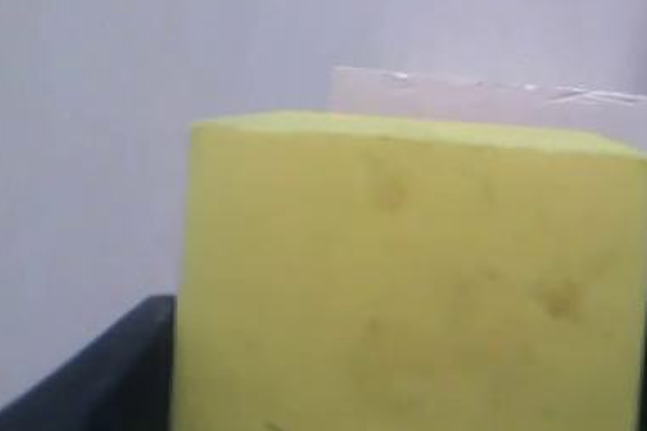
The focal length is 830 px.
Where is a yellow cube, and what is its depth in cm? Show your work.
Pixel: (413, 303)
Edge pixels: (178, 340), (639, 372)
Span in the image = √((639 − 178)² + (372 − 340)²) = 462 px
Physical span ≈ 5.2 cm
Distance from the camera = focal length × physical span ÷ span in the image = 830 × 5.2 ÷ 462 = 9.3 cm
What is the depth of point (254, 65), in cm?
29.0
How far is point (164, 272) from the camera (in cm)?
29.3
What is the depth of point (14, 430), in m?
0.078
